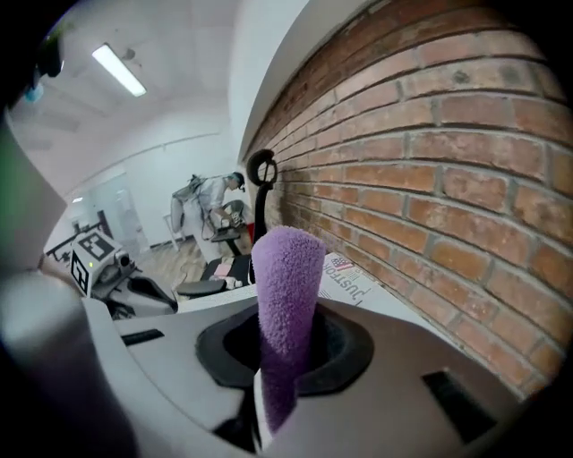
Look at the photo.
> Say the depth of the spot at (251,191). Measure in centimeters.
about 250 cm
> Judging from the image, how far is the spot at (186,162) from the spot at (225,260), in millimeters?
about 2625 mm
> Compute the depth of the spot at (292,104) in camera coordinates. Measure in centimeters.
about 48 cm
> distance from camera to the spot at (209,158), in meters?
about 2.44 m
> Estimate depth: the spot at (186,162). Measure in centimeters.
about 226 cm
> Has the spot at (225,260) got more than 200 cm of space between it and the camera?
nope
